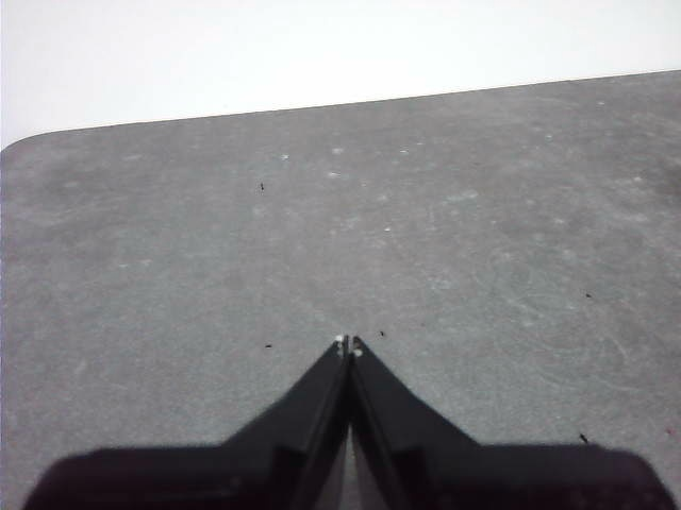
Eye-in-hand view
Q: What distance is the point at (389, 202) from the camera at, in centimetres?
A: Its depth is about 47.0 cm.
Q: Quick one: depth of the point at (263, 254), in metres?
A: About 0.400 m from the camera.
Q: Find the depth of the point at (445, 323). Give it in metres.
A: Estimated at 0.319 m.
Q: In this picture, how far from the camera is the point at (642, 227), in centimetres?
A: 40.8 cm or so.
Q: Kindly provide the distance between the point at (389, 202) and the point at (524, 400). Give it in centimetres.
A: roughly 25.0 cm
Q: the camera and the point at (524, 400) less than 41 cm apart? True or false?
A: True
